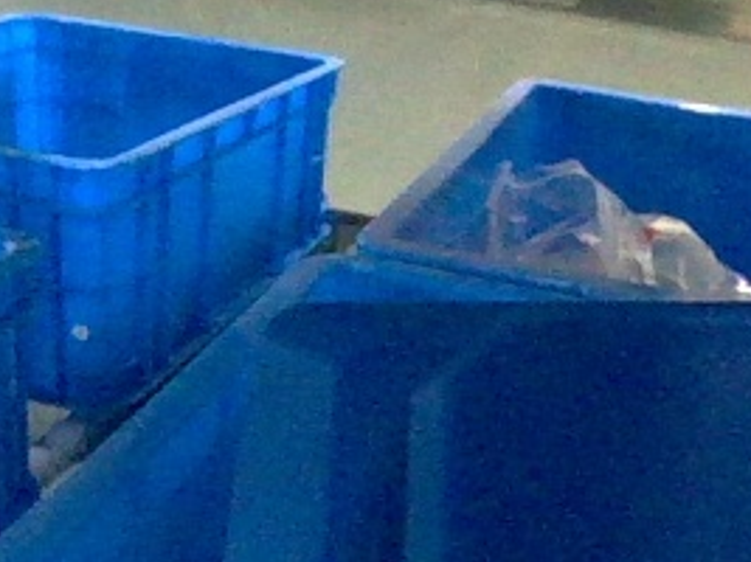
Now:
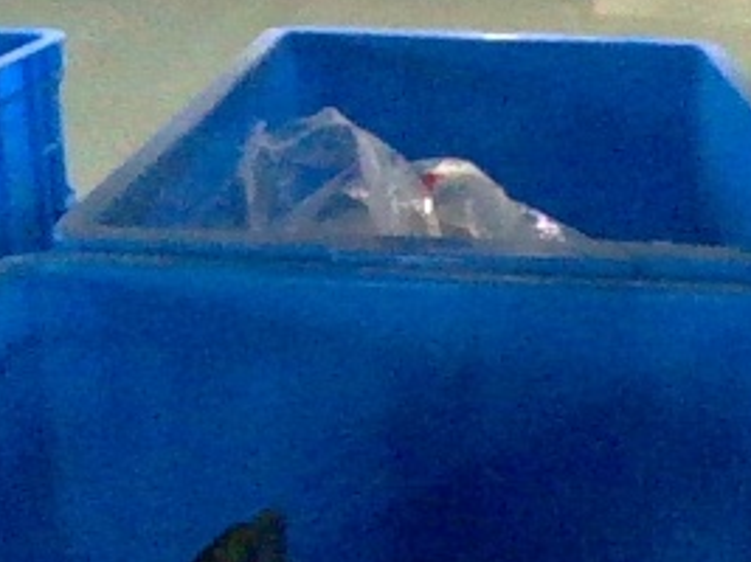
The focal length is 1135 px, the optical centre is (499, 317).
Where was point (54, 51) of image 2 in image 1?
[332, 77]
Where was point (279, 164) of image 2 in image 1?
[519, 202]
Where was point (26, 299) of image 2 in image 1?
[336, 292]
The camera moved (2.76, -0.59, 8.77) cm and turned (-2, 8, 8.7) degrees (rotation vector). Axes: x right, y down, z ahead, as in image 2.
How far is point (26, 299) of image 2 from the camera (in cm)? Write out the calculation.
Same point in image 1: (336, 292)
Lens distortion: small
With the camera's turn undone = (336, 292) rotated by (2, -8, -8.7) degrees = (165, 289)
Shift in x = 165 − 26 = 139 px
Pixels from centre = 165 − 499 = -334 px
Depth = (focal length × move right − pixels from centre × move ahead) / shift = (1135 × 2.76 − (-334) × 8.77) / 139 = (3132.6 − (-2929.18)) / 139 = 6061.78 / 139 = 43.6 cm
